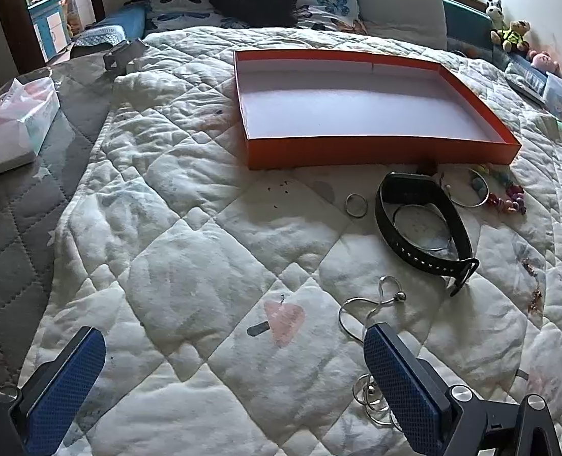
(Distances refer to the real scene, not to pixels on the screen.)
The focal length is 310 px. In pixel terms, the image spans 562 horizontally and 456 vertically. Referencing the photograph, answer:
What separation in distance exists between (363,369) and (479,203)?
20.9 centimetres

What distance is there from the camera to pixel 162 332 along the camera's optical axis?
168 millimetres

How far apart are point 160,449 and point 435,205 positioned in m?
0.28

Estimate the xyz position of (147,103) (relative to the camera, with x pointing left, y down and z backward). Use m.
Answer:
(0.155, -0.151, -0.328)

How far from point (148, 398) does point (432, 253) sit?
0.724 feet

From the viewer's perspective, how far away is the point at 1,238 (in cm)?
20.7

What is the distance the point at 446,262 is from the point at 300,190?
0.13 meters

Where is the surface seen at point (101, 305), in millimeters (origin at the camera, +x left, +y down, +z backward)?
(112, 50, -171)

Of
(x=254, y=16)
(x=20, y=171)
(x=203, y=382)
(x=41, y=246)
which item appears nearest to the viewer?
(x=203, y=382)

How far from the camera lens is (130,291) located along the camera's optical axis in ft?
0.59

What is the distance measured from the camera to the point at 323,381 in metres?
0.16

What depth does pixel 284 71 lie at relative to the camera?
39.6 cm

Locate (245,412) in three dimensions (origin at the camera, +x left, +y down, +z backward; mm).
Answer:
(16, 99, -146)

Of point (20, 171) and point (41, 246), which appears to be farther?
point (20, 171)

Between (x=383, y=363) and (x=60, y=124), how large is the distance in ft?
1.44

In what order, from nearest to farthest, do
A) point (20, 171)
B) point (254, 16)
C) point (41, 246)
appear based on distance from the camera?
point (41, 246) → point (20, 171) → point (254, 16)

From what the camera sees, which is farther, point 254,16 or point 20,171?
point 254,16

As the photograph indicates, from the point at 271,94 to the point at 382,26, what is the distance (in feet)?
6.12

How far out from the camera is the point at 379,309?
0.630ft

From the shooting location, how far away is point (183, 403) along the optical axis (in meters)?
0.14

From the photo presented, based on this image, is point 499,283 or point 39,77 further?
point 39,77

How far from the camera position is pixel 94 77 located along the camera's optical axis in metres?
0.42

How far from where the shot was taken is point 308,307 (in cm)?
19.0
